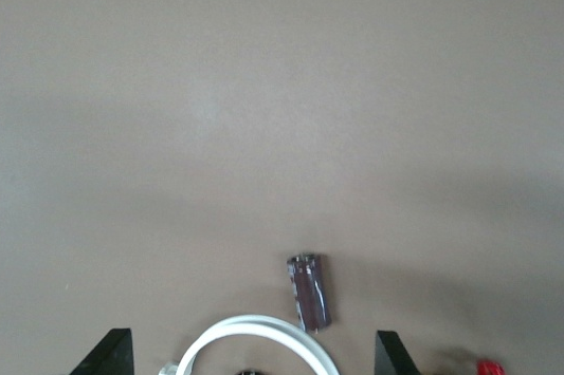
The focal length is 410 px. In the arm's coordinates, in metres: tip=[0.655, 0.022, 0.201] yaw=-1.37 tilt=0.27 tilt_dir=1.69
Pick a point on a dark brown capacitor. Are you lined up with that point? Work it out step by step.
Dark brown capacitor: at (305, 269)
Going straight down, the gripper lands at: (329, 251)
Offset right in the picture ≈ -0.018 m
Offset up in the picture ≈ -0.012 m
Picture right, in the arm's axes = (cos(yaw), sin(yaw)) = (cos(-1.37), sin(-1.37)) = (0.199, -0.980)
Picture up, in the arm's axes = (-sin(yaw), cos(yaw)) = (0.980, 0.199)
Move = offset right * picture right + offset up * picture up = -0.018 * (0.199, -0.980) + (-0.012) * (0.980, 0.199) = (-0.015, 0.015) m
New position = tip + move = (0.655, 0.022) + (-0.015, 0.015) = (0.640, 0.037) m
Distance to move = sqrt((-0.015)^2 + 0.015^2) = 0.021 m
Lined up (within 0.02 m)? 0.021 >= 0.02, so no
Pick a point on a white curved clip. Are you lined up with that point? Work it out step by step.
White curved clip: at (270, 327)
Going straight down, the gripper lands at: (329, 251)
Offset right in the picture ≈ -0.050 m
Offset up in the picture ≈ -0.066 m
Picture right, in the arm's axes = (cos(yaw), sin(yaw)) = (cos(-1.37), sin(-1.37)) = (0.199, -0.980)
Picture up, in the arm's axes = (-sin(yaw), cos(yaw)) = (0.980, 0.199)
Move = offset right * picture right + offset up * picture up = -0.050 * (0.199, -0.980) + (-0.066) * (0.980, 0.199) = (-0.075, 0.036) m
New position = tip + move = (0.655, 0.022) + (-0.075, 0.036) = (0.580, 0.058) m
Distance to move = sqrt((-0.075)^2 + 0.036^2) = 0.083 m
Lined up (within 0.02 m)? 0.083 >= 0.02, so no
